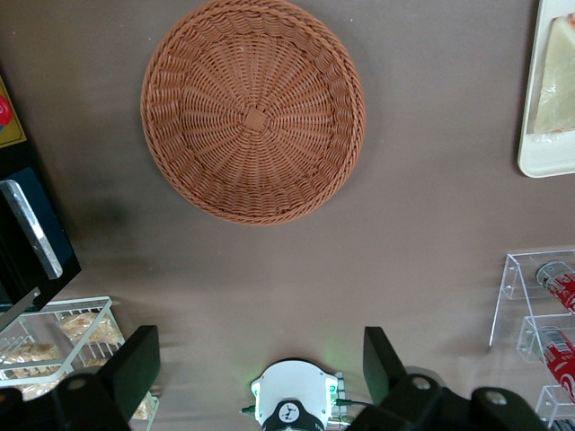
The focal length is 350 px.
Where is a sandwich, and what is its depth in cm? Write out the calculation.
Position in the image: (557, 77)
Edges: (554, 21), (554, 132)
Apparent size = 132 - 21 = 111 px
True size: about 14.3 cm
Distance = focal length * true size / apparent size = 350 * 14.3 / 111 = 45.1 cm
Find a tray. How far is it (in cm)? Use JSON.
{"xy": [539, 161], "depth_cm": 51.4}
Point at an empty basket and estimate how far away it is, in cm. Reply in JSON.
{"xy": [253, 109], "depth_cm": 48.5}
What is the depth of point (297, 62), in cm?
45.6
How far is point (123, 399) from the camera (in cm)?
11.7
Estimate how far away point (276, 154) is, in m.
0.517
